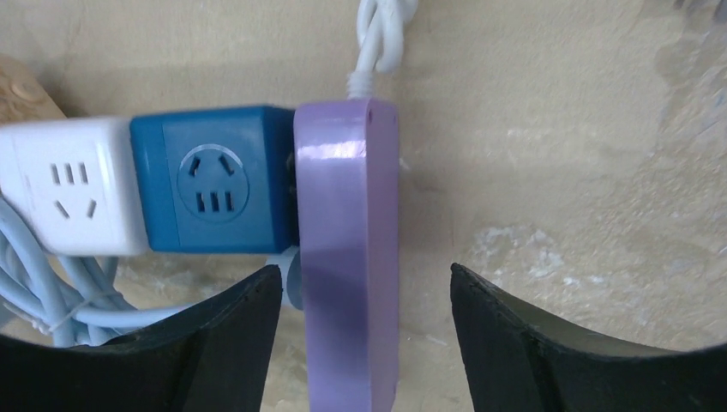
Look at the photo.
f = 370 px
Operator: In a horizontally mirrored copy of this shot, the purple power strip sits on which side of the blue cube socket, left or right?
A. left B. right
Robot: A.
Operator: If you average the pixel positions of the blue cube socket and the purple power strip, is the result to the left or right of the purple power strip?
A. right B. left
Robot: B.
